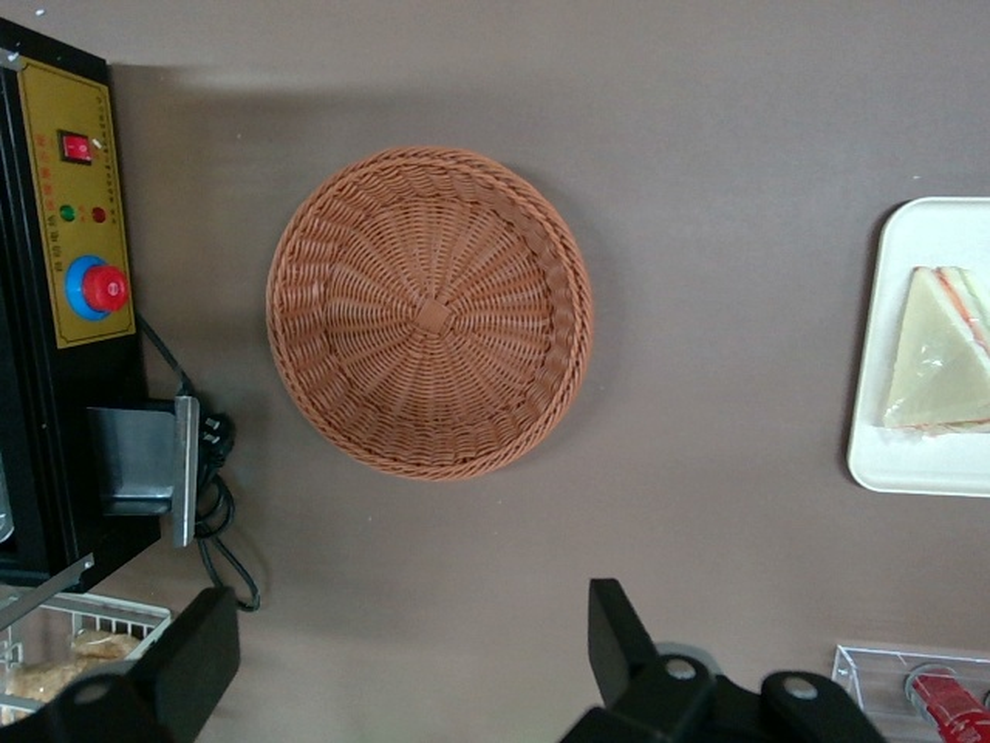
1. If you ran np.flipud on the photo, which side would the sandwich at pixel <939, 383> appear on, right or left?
Right.
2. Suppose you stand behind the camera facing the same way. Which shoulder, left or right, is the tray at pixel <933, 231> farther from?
Left.
